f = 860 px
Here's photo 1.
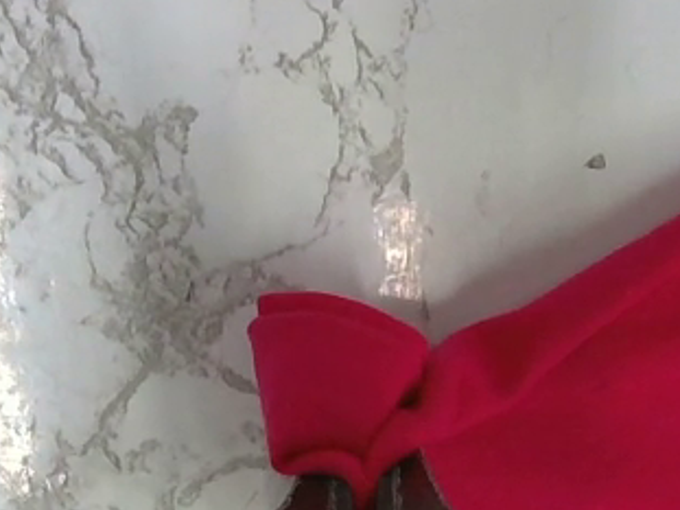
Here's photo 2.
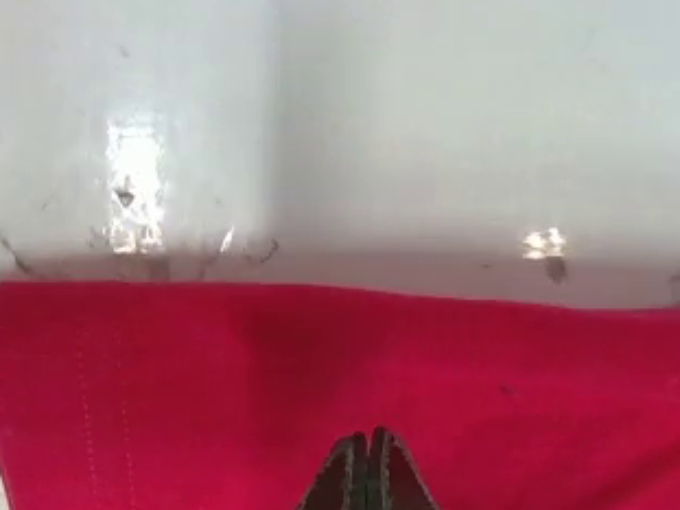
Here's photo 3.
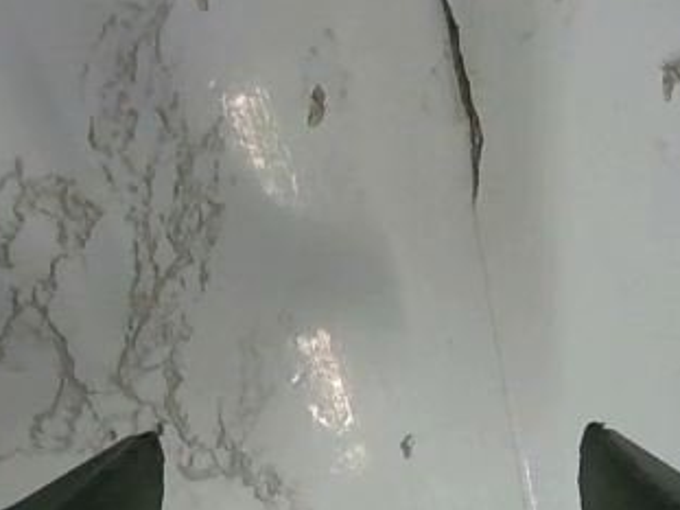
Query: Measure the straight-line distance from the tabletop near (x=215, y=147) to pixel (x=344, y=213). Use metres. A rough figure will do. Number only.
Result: 0.03
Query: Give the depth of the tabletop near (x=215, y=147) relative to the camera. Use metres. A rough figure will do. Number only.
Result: 0.16
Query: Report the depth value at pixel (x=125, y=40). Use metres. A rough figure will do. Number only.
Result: 0.15
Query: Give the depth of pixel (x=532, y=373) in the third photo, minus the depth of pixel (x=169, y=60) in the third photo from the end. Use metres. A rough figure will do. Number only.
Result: 0.06
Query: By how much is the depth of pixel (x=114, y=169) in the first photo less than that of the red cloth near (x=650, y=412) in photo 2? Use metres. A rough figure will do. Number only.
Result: 0.02
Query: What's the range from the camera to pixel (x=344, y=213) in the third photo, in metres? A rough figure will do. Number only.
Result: 0.17
